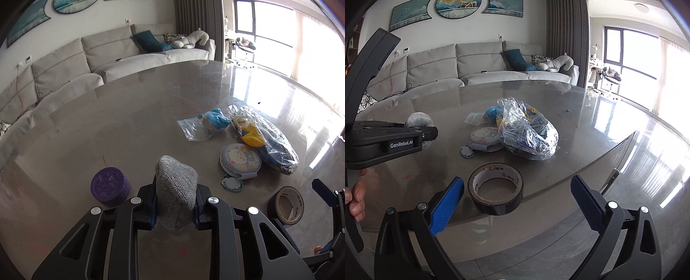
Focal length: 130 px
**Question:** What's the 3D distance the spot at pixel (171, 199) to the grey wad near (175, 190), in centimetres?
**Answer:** 0.7 centimetres

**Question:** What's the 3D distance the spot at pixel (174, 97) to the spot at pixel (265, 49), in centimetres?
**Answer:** 396.6 centimetres

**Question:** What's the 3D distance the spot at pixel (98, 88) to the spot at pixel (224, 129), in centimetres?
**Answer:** 50.6 centimetres

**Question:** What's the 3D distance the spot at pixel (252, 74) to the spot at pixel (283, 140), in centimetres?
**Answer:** 53.9 centimetres

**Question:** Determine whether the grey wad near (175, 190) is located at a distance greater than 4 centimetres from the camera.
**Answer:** Yep

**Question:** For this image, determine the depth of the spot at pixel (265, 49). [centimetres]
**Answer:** 221.5 centimetres

